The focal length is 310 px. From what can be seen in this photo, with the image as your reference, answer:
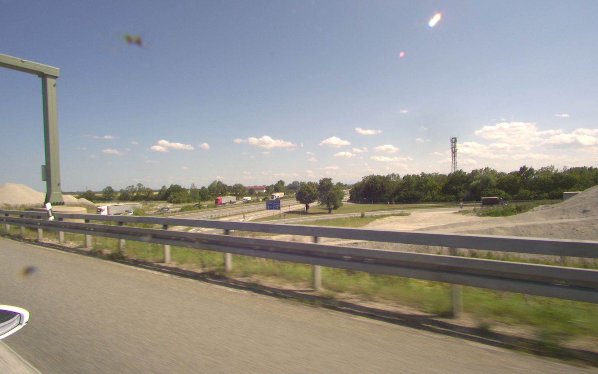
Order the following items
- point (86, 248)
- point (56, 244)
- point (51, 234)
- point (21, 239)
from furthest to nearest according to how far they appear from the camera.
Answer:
point (51, 234) > point (21, 239) > point (56, 244) > point (86, 248)

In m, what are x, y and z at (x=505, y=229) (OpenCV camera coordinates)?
(20.37, 3.53, 30.16)

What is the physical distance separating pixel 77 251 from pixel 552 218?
1778 inches

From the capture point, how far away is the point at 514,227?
99.2 feet

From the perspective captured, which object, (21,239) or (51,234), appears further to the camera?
(51,234)

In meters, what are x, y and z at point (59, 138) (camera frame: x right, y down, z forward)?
(-11.29, -2.45, 14.43)

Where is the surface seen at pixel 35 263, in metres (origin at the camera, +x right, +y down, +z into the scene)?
(-5.77, 1.50, 6.70)

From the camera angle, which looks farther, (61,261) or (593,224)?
(593,224)

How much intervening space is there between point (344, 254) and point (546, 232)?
1944 centimetres

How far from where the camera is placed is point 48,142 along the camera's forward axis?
48.9ft

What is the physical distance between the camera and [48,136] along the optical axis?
1489cm

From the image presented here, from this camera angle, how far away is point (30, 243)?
9.53m

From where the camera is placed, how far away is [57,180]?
1436cm

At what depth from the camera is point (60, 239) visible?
10.2 metres

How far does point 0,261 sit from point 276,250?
28408mm

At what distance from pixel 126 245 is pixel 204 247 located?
15.1 feet

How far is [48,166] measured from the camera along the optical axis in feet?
49.4

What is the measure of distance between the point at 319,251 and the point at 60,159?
93.5 feet

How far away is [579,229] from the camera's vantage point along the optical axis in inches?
1098

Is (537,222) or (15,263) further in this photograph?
(537,222)

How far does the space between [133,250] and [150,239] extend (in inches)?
65.3

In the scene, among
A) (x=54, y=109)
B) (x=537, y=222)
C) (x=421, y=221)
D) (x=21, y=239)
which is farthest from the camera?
(x=421, y=221)

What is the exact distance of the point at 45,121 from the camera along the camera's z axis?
49.1ft
